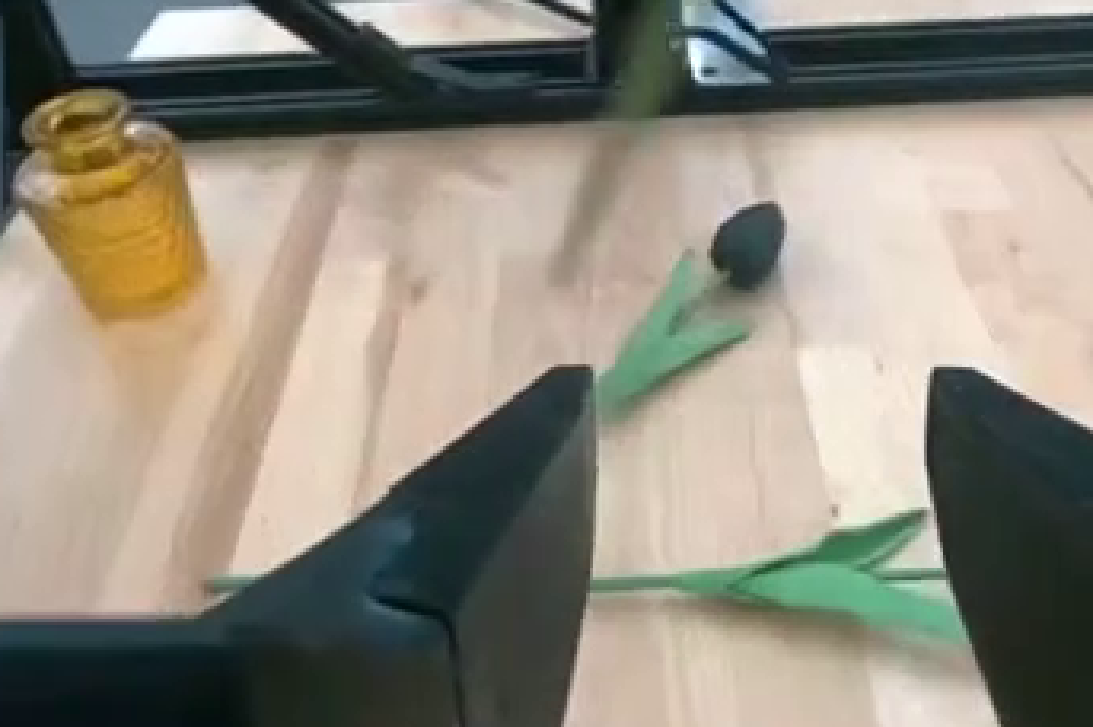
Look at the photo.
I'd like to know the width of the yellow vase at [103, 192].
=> It's about 69 mm across.
